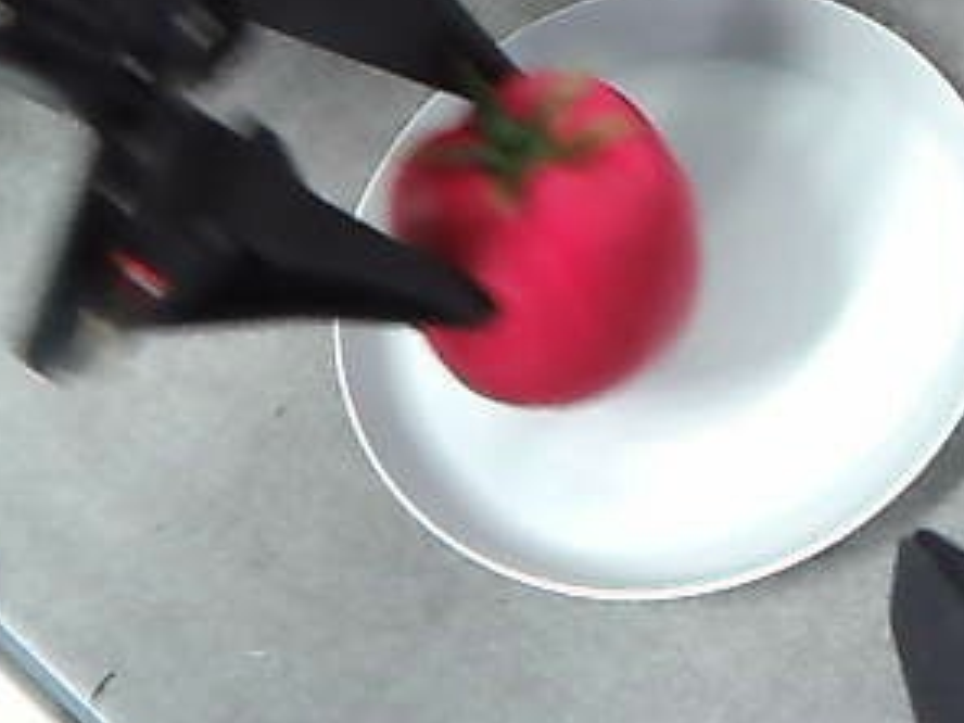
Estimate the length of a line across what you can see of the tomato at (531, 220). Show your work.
Physical span: about 7.1 cm
Opposite edges: (463, 121), (637, 373)
Apparent span = sqrt((637 - 463)^2 + (373 - 121)^2) = 306 px
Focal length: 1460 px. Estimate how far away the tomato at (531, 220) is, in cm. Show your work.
Depth = focal length * physical span / apparent span = 1460 * 7.1 / 306 = 33.9 cm
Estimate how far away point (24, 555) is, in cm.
45.6
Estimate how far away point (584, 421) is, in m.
0.401
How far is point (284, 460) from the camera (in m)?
0.436
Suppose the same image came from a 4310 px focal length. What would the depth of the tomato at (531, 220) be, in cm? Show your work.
Depth = focal length * physical span / apparent span = 4310 * 7.1 / 306 = 100.0 cm
